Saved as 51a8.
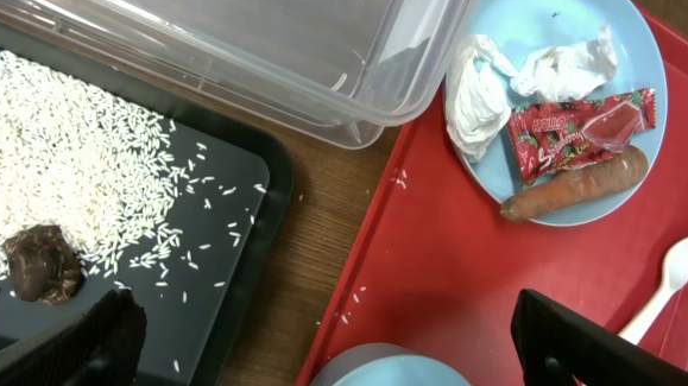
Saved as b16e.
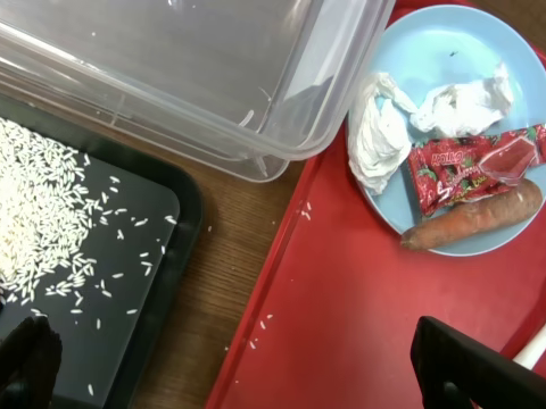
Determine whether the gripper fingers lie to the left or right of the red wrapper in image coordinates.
left
